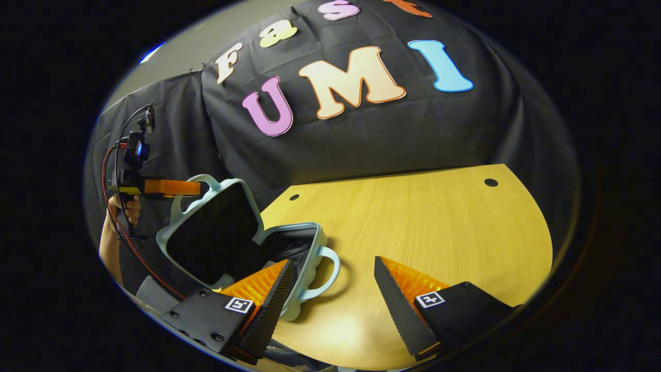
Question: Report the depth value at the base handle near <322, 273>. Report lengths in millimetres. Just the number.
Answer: 376

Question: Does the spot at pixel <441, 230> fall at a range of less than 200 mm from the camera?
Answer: nope

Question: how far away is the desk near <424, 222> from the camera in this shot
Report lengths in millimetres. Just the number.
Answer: 407

